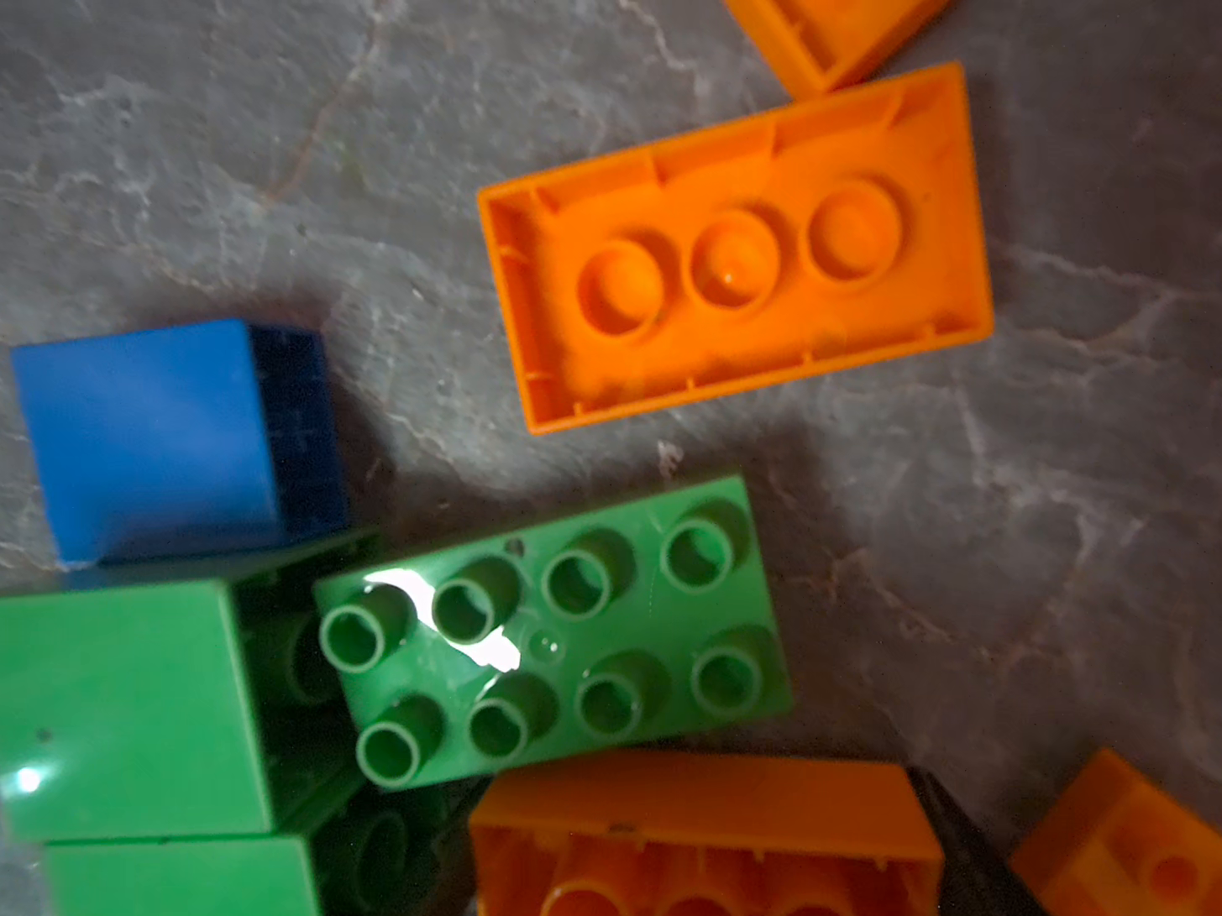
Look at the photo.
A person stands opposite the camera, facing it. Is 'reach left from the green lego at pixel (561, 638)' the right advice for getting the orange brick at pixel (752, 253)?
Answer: yes
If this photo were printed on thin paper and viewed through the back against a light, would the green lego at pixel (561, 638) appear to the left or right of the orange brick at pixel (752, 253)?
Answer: right
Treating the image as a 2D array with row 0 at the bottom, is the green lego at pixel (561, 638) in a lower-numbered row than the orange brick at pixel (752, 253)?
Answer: yes
